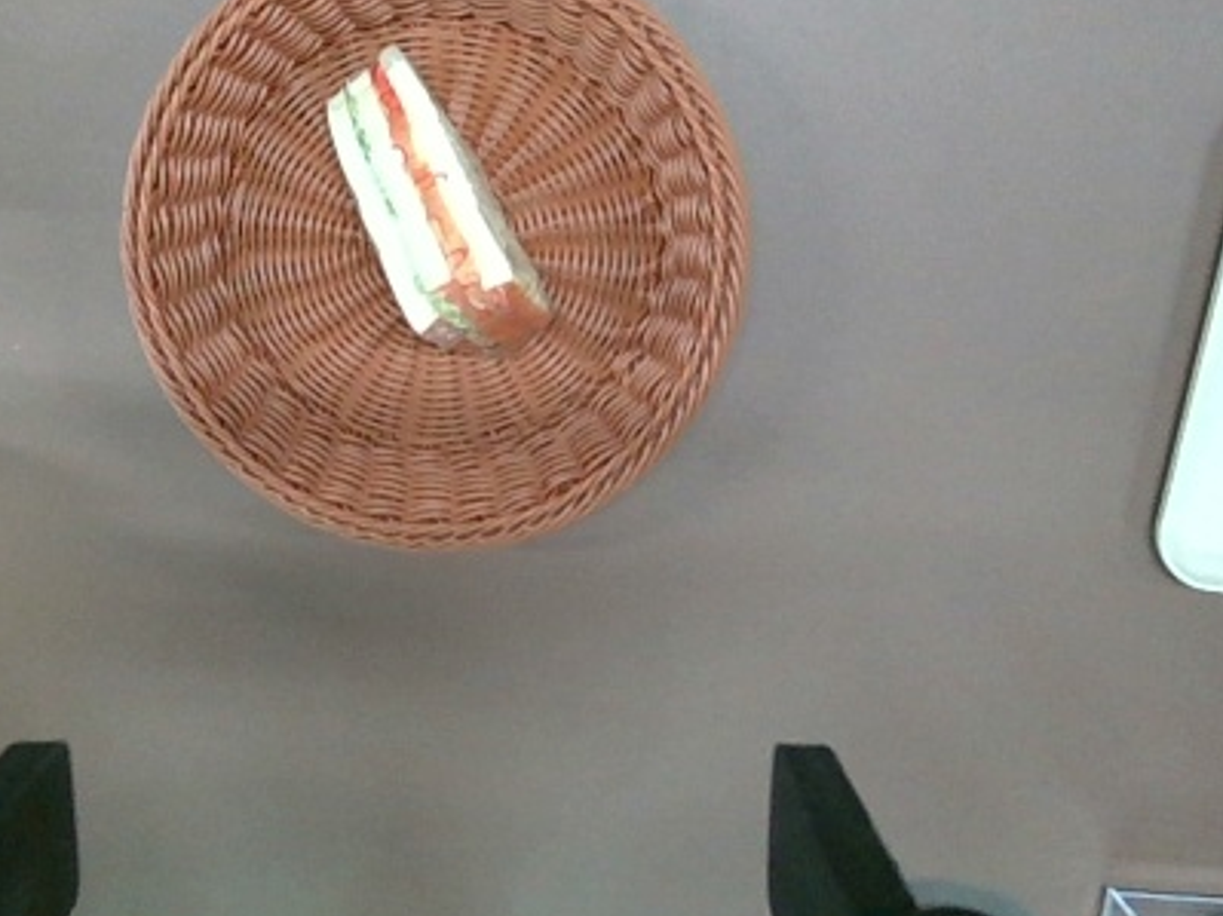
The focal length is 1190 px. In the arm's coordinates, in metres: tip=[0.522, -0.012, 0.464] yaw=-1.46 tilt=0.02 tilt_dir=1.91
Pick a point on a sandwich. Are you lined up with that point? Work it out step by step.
Sandwich: at (430, 209)
Where the gripper would land: (510, 332)
Error right in the picture ~ -0.030 m
Error up in the picture ~ 0.066 m
Picture right, in the arm's axes = (cos(yaw), sin(yaw)) = (cos(-1.46), sin(-1.46)) = (0.111, -0.994)
Picture up, in the arm's axes = (-sin(yaw), cos(yaw)) = (0.994, 0.111)
Move = error right * picture right + error up * picture up = -0.030 * (0.111, -0.994) + 0.066 * (0.994, 0.111) = (0.062, 0.037) m
Target = tip + move = (0.522, -0.012) + (0.062, 0.037) = (0.584, 0.025) m
Distance to move = sqrt(0.062**2 + 0.037**2) = 0.072 m
Lined up (within 0.02 m)? 0.072 >= 0.02, so no
